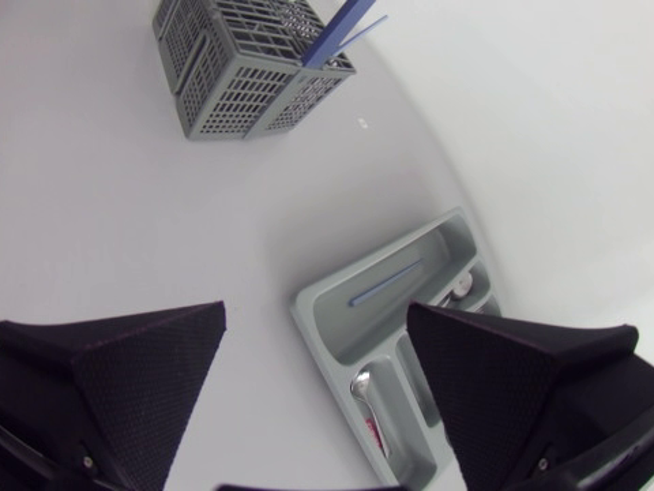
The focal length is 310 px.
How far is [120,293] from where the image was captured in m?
0.194

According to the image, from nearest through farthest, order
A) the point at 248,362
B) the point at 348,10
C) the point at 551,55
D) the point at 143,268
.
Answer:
the point at 348,10
the point at 143,268
the point at 248,362
the point at 551,55

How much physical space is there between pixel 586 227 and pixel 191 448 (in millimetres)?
787

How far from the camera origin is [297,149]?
1.199ft

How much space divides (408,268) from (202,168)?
0.972 feet

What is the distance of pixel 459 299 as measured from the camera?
47.5 cm

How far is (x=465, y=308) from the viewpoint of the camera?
439 millimetres

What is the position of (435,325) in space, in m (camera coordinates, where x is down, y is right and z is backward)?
(0.023, 0.031, -0.083)

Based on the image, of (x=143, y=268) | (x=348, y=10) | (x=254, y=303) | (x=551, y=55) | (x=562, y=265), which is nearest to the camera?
(x=348, y=10)

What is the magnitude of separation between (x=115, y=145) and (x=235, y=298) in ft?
0.580

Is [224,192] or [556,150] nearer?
[224,192]

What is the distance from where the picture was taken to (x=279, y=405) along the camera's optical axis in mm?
246

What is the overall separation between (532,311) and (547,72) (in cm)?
57.9

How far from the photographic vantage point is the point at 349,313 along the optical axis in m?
0.331

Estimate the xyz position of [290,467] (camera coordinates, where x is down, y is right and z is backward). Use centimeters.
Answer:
(20.2, -3.1, -22.8)

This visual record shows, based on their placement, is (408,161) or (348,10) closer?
(348,10)

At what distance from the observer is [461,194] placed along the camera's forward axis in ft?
2.174

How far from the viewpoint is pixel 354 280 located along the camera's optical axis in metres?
0.352

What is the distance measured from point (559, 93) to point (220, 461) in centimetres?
79.7

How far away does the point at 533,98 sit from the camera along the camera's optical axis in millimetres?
501

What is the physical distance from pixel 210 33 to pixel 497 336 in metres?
0.273

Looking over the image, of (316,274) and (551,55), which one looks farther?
(551,55)

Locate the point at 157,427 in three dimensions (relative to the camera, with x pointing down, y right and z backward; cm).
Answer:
(4.6, -4.1, -5.8)
